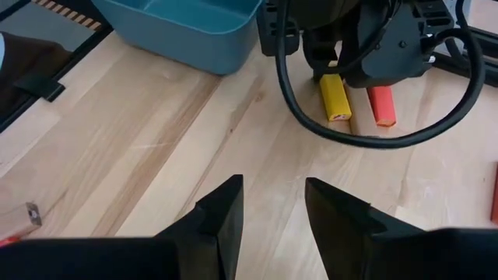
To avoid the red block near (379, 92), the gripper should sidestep left.
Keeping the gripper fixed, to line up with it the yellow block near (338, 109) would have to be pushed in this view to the left.
